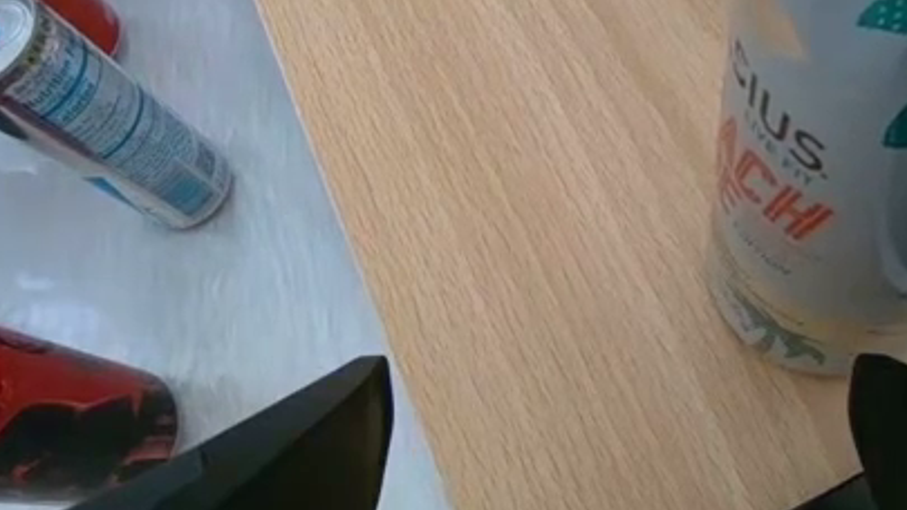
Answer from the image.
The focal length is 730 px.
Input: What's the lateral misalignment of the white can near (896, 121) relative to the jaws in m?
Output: 0.027 m to the right.
